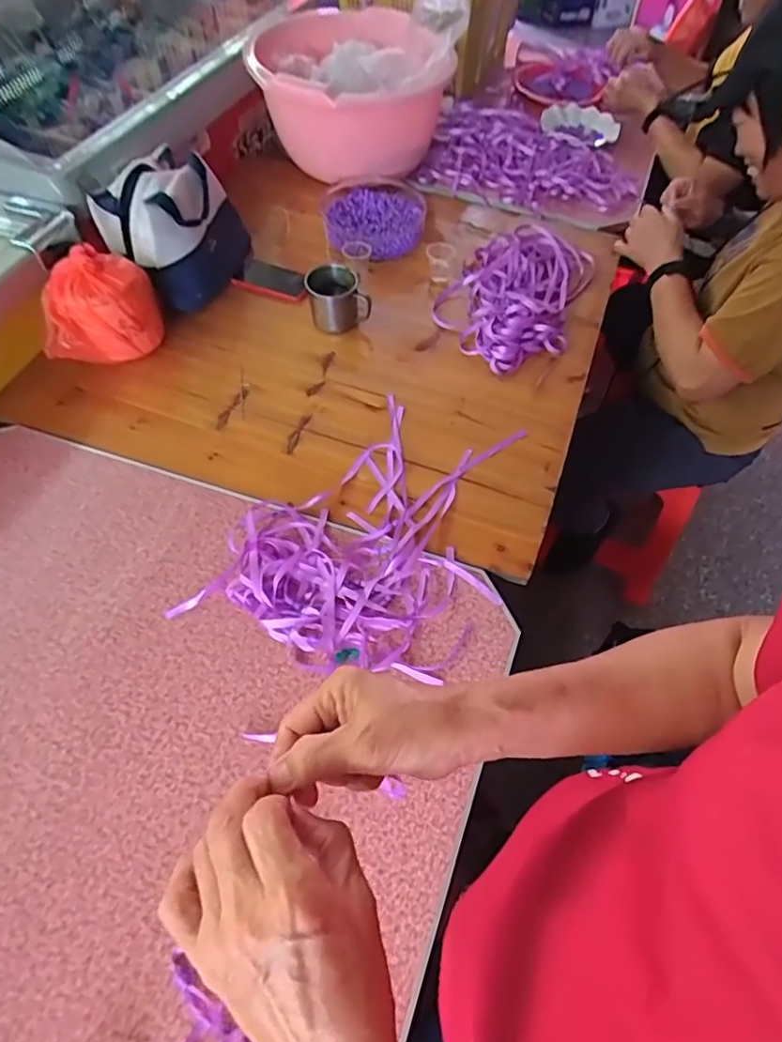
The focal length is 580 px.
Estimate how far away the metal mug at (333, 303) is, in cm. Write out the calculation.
Edge pixels: (337, 263), (337, 335)
True size ≈ 12.1 cm
Size in the image = 335 - 263 = 72 px
Distance = focal length * true size / size in the image = 580 * 12.1 / 72 = 97.5 cm
